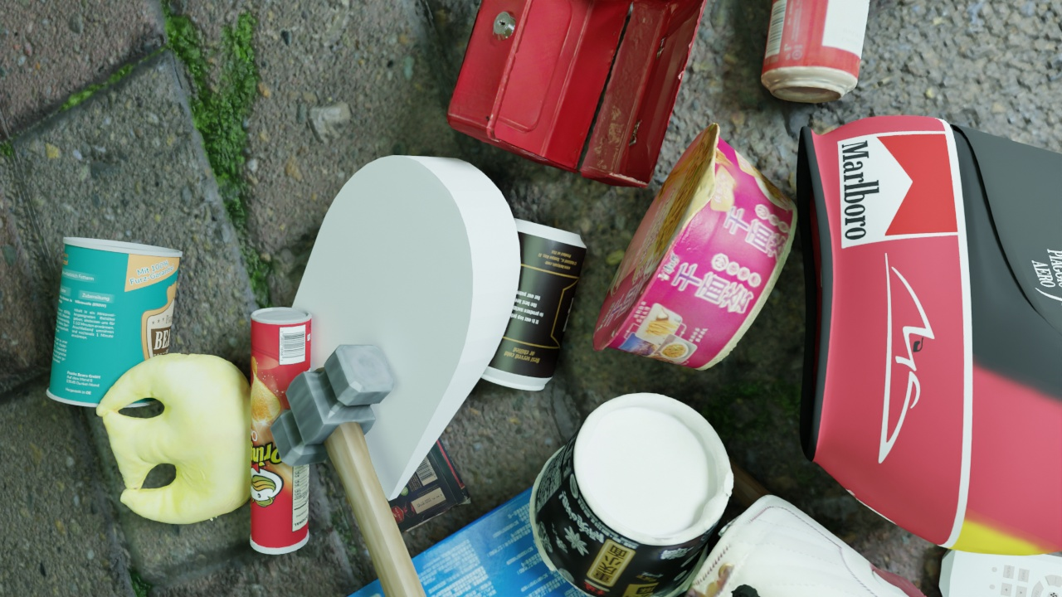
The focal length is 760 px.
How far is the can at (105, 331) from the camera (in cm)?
72.0
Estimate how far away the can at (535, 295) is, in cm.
61.9
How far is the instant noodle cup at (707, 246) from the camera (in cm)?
54.1
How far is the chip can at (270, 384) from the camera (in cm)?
67.9
